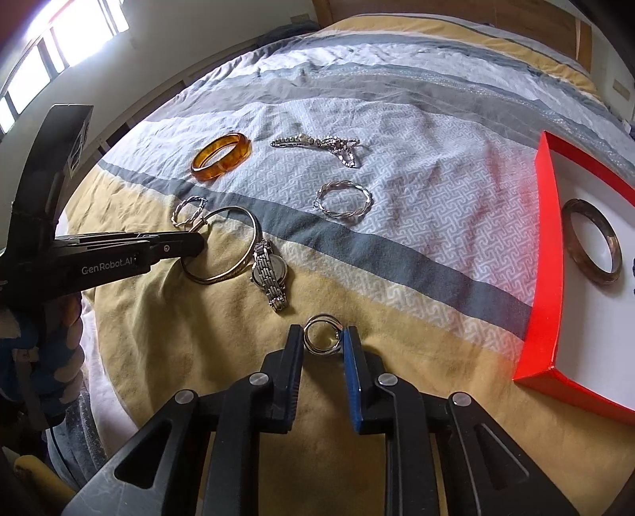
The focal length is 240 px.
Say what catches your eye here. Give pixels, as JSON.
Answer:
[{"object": "link-band watch", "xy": [270, 274]}, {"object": "dark bangle", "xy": [593, 242]}, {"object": "red box", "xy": [546, 254]}, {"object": "small stacked silver ring", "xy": [322, 338]}]

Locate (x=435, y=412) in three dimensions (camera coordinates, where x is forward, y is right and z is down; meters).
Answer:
(0.065, 0.037, 0.047)

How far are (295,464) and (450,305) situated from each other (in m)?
0.112

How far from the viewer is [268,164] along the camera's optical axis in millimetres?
205

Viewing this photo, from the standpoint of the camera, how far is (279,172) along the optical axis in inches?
7.70

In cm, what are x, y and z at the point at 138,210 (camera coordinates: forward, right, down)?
(24.1, -23.7, -7.7)

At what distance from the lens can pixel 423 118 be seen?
0.201m

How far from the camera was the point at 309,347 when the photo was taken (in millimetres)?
120

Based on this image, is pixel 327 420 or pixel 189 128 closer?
pixel 327 420

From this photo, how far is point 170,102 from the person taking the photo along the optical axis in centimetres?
55.7

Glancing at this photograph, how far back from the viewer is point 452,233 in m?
0.138

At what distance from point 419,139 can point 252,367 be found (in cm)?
22.3

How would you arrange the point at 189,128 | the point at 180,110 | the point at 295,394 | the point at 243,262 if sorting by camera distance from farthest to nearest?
1. the point at 180,110
2. the point at 189,128
3. the point at 243,262
4. the point at 295,394

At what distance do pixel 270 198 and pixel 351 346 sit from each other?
0.430 feet

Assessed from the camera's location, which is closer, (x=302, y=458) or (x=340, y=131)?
(x=302, y=458)

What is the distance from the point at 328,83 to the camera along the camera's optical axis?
0.309 metres

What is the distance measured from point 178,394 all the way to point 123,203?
1.169ft

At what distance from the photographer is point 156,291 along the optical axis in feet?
0.527
